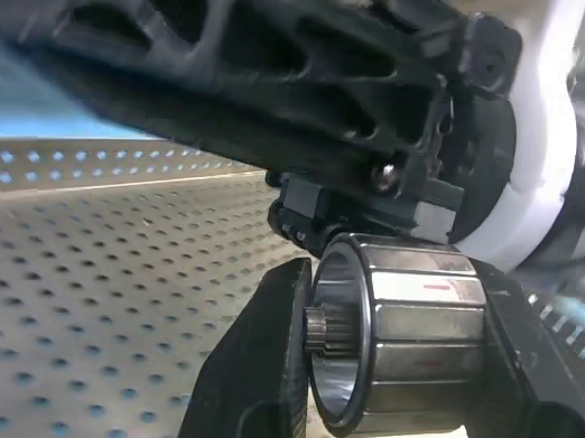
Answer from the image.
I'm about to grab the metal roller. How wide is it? around 2.8cm
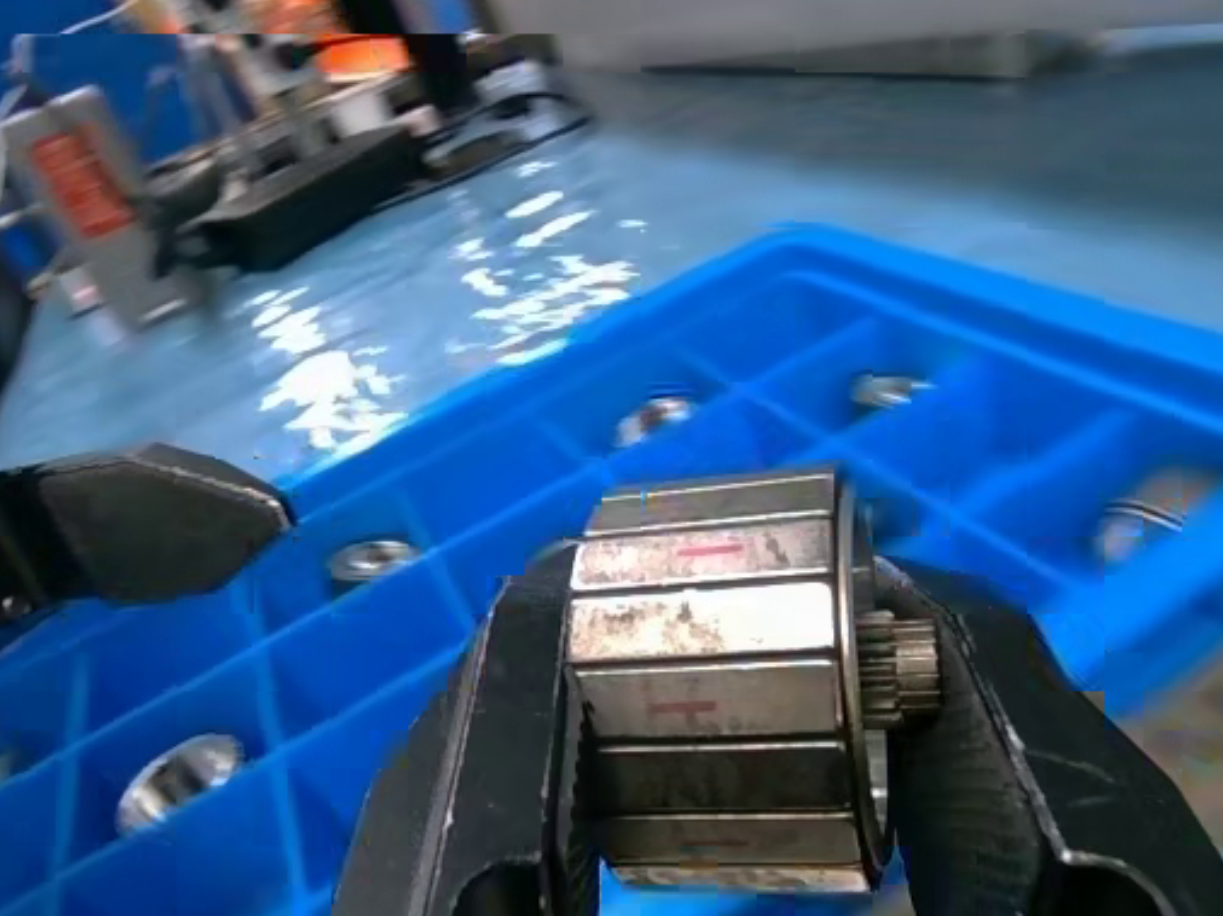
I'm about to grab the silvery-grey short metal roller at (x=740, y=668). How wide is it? around 2.9cm
